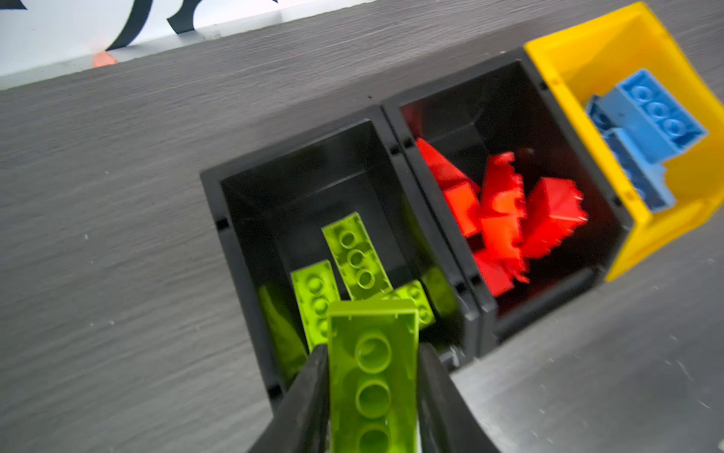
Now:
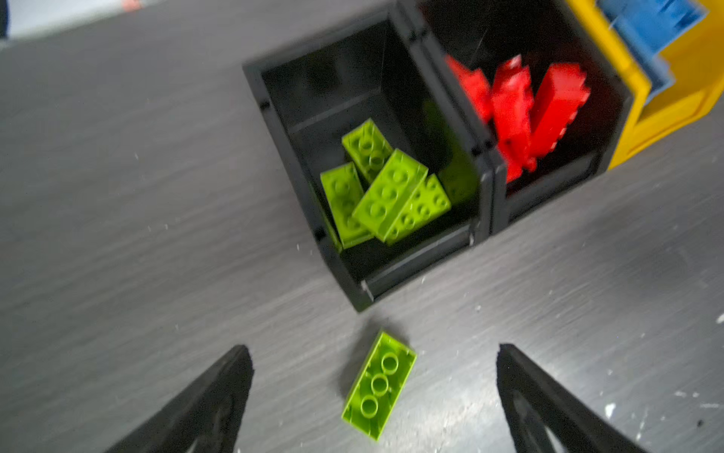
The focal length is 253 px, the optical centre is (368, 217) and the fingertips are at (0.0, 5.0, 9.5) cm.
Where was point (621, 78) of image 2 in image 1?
[620, 202]
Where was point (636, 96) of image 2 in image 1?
[635, 221]
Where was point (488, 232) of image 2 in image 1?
[476, 356]
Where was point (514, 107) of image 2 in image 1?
[504, 231]
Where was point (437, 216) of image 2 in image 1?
[422, 328]
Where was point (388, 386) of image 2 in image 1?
out of view
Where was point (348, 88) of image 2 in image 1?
[334, 168]
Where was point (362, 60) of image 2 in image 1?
[346, 149]
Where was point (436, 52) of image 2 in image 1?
[419, 164]
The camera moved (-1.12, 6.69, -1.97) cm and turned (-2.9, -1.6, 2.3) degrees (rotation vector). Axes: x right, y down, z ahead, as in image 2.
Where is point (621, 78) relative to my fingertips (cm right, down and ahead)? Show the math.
Same point in image 1: (620, 202)
Lens distortion: small
With the camera's turn undone = (620, 202) rotated by (2.9, 1.6, -2.3) degrees = (635, 178)
Shift in y = 178 - 78 = 100 px
Pixels from centre = 178 - 217 = -39 px
Depth = (focal length * move down - pixels from centre * move ahead) / shift = (253 * 6.69 - (-39) * (-1.97)) / 100 = (1692.57 - 76.83) / 100 = 1615.74 / 100 = 16.2 cm
Right of the camera ≈ 16.3 cm
Down from the camera ≈ -8.4 cm
Offset = (right, down, depth) - fingertips = (16.3, -8.4, 16.2) - (0.0, 5.0, 9.5) = (16.3, -13.4, 6.7) cm
Would closing now pinch that exact spot? no
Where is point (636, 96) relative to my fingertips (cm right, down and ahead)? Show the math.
Same point in image 1: (635, 221)
Lens distortion: small, but non-square pixels can throw off triangulation
Estimated depth ≈ 16.8 cm
Right of the camera ≈ 17.8 cm
Down from the camera ≈ -7.5 cm
Offset = (right, down, depth) - fingertips = (17.8, -7.5, 16.8) - (0.0, 5.0, 9.5) = (17.8, -12.5, 7.3) cm
Would closing now pinch that exact spot? no
